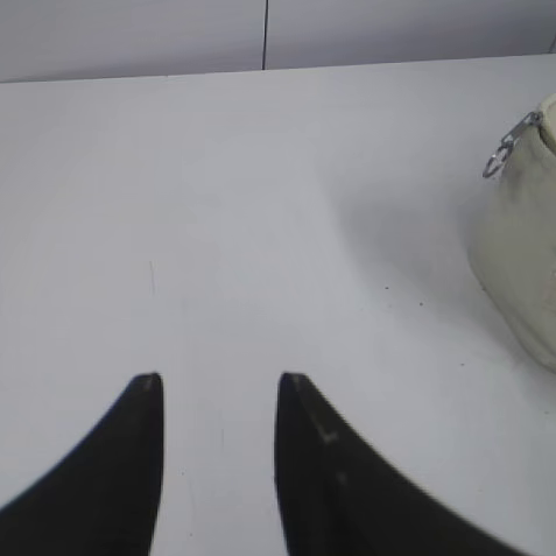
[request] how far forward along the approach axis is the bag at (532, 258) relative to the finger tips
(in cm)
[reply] 26.9 cm.
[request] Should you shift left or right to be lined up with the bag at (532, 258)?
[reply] Right.
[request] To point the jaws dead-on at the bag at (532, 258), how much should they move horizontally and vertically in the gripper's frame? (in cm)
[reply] Right 21.7 cm, down 6.3 cm.
